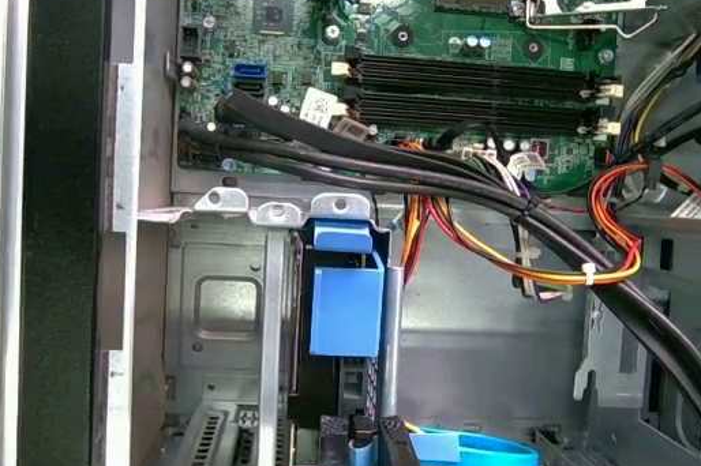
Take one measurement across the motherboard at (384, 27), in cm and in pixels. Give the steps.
Real span ≈ 24.3 cm
Edges: (181, 14), (615, 43)
Span in pixels = √((615 − 181)² + (43 − 14)²) = 435 px
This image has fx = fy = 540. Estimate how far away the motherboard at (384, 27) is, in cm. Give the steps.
Distance = focal length × real span / span in pixels = 540 × 24.3 / 435 = 30.2 cm
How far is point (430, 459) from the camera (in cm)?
15.7
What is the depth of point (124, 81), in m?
0.141
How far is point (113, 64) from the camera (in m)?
0.139
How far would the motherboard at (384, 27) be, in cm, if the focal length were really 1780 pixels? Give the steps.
Distance = focal length × real span / span in pixels = 1780 × 24.3 / 435 = 99.4 cm
